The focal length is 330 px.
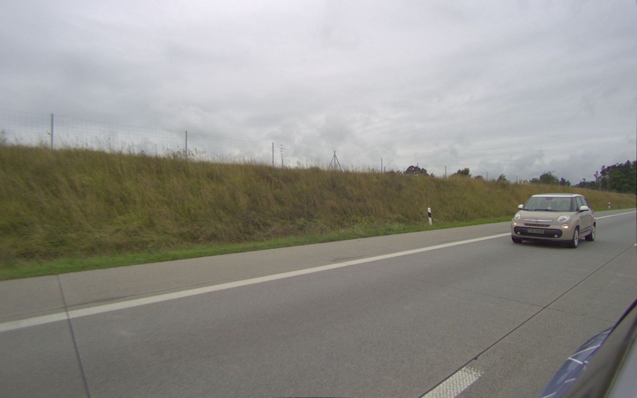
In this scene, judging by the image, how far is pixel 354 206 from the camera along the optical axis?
60.3ft

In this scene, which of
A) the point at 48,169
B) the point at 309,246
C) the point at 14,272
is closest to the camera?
the point at 14,272

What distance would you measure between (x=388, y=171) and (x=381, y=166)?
1280mm

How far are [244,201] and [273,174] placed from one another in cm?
361

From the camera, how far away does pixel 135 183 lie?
501 inches

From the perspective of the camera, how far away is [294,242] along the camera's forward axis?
10.3m

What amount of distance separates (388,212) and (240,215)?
9.78 meters

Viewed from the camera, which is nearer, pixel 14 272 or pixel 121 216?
pixel 14 272

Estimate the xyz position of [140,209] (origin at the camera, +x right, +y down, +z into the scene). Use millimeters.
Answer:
(-6157, 478, 11683)

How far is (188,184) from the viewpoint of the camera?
1389cm

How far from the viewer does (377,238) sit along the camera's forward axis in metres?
11.8

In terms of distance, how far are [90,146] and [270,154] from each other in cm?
868

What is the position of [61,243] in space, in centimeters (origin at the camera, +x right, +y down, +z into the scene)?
(-725, 132, 943)

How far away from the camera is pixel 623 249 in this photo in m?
9.46

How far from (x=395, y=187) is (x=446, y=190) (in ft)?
22.6

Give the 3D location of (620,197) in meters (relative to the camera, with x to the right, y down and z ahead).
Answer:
(73.73, 0.52, 79.36)

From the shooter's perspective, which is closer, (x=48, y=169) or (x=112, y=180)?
(x=48, y=169)

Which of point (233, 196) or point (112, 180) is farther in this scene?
point (233, 196)

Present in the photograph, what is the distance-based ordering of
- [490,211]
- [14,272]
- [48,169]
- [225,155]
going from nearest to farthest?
[14,272]
[48,169]
[225,155]
[490,211]

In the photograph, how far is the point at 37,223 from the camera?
952 centimetres

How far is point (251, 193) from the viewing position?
15.6 metres

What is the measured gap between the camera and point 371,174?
23909 mm

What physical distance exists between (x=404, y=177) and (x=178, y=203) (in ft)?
61.5
